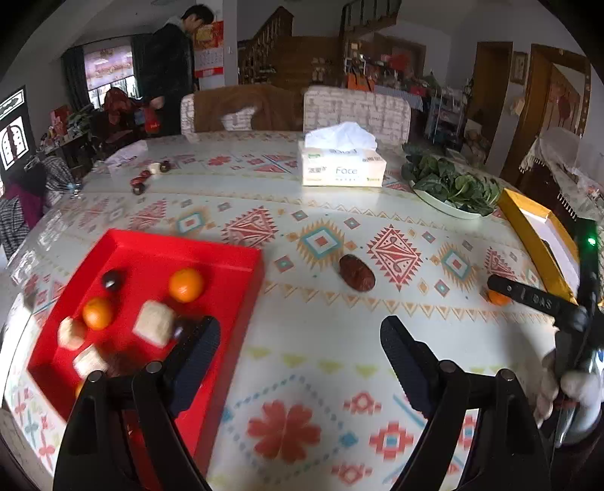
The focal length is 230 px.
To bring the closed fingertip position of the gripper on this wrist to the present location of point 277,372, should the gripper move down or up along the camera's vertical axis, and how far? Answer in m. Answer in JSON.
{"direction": "down", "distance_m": 0.062}

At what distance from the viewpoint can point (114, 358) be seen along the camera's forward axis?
0.138m

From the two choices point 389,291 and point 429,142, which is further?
point 429,142

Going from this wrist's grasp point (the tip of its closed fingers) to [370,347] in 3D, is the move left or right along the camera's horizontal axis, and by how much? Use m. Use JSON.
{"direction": "right", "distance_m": 0.062}

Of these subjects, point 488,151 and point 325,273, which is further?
point 488,151

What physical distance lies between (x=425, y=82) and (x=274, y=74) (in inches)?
88.71

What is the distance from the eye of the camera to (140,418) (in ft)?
0.141

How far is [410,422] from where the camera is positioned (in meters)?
0.138

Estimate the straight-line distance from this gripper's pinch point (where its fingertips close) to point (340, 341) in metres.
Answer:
0.084

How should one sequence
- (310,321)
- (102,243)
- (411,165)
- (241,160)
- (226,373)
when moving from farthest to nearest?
(241,160) → (411,165) → (102,243) → (310,321) → (226,373)

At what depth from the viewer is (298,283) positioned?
0.237m

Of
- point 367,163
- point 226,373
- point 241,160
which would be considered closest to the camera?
point 226,373

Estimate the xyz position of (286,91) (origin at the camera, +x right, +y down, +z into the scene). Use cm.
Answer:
(-5.3, -60.4, 70.9)

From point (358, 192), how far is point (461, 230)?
0.609 ft

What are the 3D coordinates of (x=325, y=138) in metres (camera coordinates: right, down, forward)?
(0.041, -0.194, 0.352)

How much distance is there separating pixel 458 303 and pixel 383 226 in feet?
0.481

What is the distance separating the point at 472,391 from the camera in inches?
2.05

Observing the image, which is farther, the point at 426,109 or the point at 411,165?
the point at 426,109

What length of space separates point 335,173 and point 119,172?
57.7 centimetres

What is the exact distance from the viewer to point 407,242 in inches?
11.26

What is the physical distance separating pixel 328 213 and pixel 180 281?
0.694 ft

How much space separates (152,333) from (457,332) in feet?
0.955

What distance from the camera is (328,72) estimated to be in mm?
2543

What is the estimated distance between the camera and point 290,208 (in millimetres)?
328

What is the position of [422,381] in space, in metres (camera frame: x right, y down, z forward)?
(0.042, 0.044, 0.063)

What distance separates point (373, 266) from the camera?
0.255 metres

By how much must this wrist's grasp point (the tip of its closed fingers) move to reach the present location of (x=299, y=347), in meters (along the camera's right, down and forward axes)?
(-0.001, 0.045, 0.059)
